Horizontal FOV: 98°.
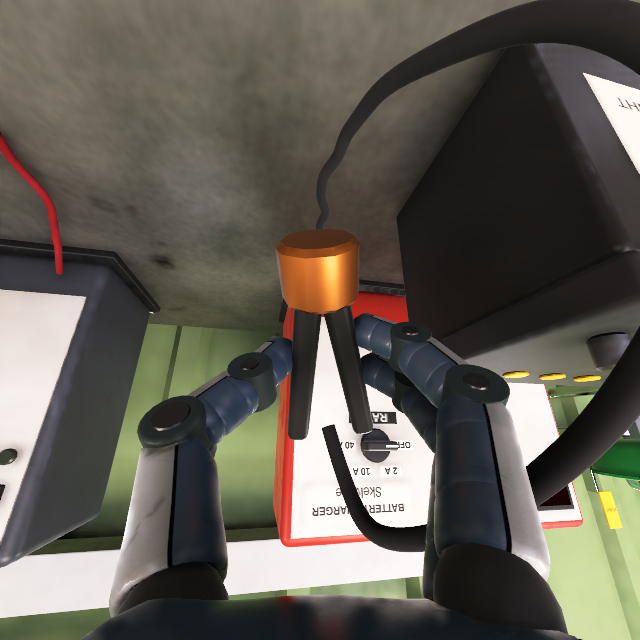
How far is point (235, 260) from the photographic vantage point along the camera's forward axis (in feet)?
1.348

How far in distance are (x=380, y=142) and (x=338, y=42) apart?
78 mm

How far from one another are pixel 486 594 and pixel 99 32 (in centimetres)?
30.3

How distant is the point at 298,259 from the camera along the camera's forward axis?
0.269 ft

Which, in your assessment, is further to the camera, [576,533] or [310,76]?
[576,533]

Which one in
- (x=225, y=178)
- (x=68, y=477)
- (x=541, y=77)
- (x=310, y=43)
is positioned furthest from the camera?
(x=68, y=477)

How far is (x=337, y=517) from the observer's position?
0.335 meters

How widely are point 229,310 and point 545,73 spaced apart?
0.546 meters

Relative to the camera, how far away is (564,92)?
0.147 metres

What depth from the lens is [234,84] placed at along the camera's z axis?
201 mm

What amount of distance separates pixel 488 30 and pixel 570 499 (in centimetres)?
56.4

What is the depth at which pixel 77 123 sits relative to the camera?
0.227 metres

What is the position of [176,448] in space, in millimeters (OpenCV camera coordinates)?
(-35, 31, 67)

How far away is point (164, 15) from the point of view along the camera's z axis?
0.168 m

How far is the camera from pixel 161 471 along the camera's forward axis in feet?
0.202

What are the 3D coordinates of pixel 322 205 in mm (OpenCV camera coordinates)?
(2, -87, 212)

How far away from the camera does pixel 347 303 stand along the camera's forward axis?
0.302ft

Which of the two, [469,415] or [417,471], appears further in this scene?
[417,471]

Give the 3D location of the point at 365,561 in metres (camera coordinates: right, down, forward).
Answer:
(0.091, 0.485, 0.559)

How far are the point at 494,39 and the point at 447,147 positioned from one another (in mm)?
189

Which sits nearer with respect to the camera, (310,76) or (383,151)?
(310,76)

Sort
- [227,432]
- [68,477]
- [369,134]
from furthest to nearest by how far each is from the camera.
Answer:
[68,477], [369,134], [227,432]

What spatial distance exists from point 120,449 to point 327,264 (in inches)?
30.41
